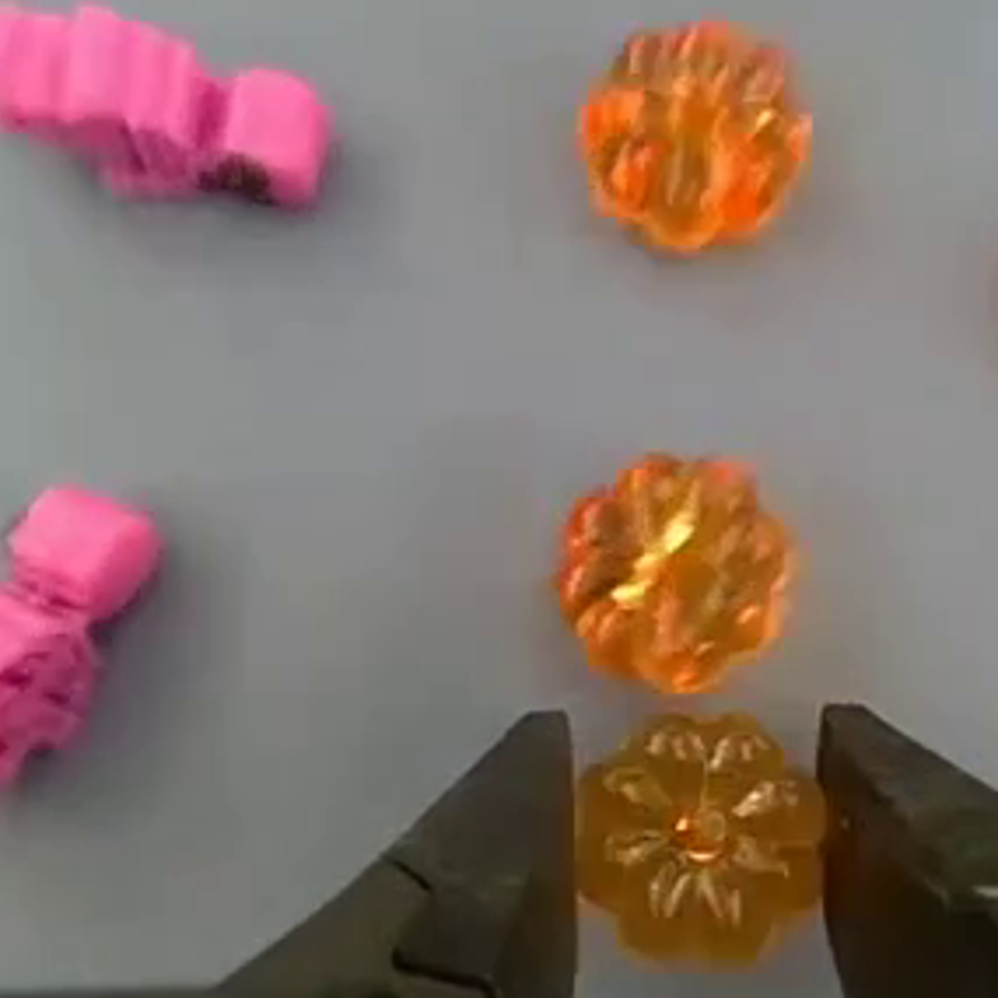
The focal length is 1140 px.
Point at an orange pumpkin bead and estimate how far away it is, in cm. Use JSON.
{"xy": [698, 835], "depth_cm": 9.7}
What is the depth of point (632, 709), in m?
0.116
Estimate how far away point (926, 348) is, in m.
0.122
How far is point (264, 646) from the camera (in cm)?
11.7
